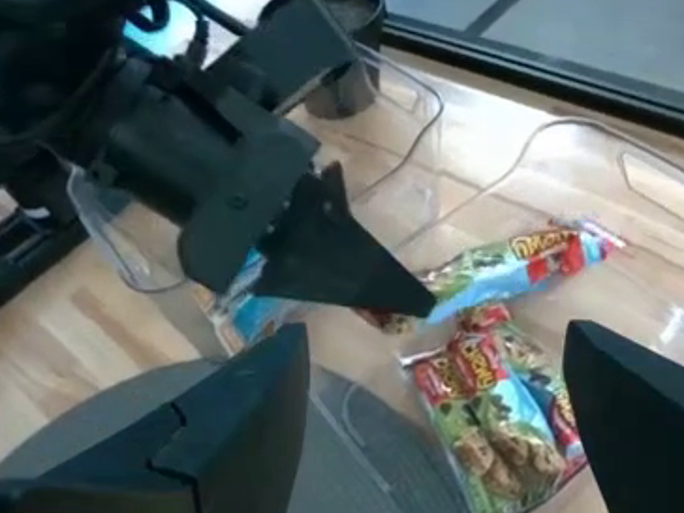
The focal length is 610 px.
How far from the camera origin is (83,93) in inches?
9.26

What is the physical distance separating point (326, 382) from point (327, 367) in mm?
12

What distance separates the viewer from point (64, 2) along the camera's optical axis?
18.4 cm

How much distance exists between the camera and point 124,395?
46.7 centimetres

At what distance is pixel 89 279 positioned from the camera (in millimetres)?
556

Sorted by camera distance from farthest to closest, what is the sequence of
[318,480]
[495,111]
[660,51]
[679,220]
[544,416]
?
[660,51] > [495,111] > [679,220] > [318,480] > [544,416]

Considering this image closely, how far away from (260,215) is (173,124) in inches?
3.10

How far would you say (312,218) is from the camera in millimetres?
242

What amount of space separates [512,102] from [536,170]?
9.7 centimetres

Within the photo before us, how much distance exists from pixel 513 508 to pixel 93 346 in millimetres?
344

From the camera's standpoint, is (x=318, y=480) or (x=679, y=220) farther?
(x=679, y=220)

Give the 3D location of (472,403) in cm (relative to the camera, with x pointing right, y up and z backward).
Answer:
(8.1, -9.1, -37.4)

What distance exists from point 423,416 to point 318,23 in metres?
0.26

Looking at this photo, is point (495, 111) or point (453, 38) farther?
point (453, 38)

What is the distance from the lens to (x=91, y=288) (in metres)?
0.55

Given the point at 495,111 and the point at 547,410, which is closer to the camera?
the point at 547,410

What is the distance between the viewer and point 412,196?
1.749 feet

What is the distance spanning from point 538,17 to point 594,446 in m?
2.33

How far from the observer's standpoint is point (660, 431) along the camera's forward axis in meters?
0.07

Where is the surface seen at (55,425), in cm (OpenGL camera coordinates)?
(-20.8, -12.3, -46.5)

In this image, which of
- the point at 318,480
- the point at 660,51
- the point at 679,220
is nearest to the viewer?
the point at 318,480

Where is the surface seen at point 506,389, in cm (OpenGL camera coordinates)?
(10.1, -8.2, -36.9)

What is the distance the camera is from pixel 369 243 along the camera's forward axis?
25.0cm
